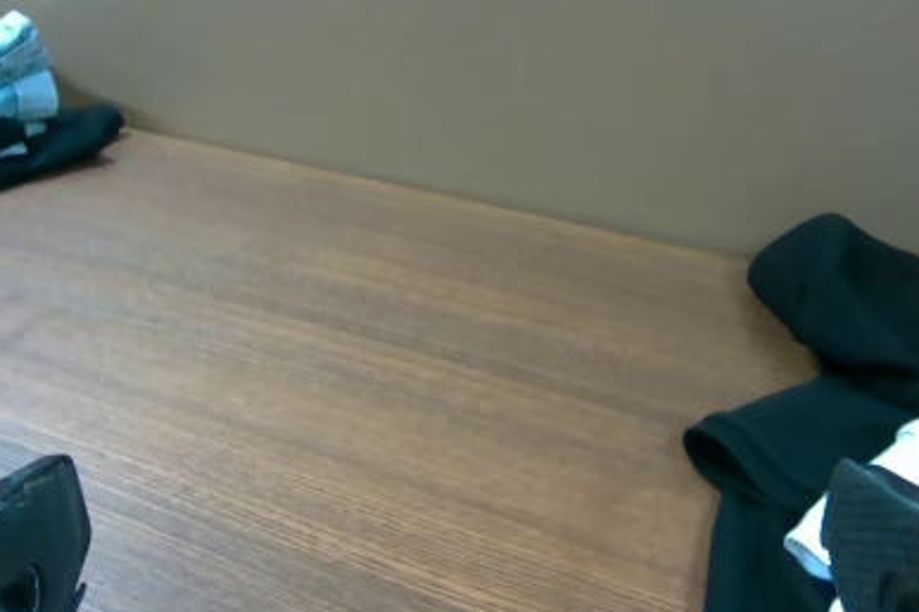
sensor-to-black garment seen at column 910, row 338 distance (mm) = 438
TCP lateral offset to the black garment seen at column 910, row 338 (mm) = right: 249
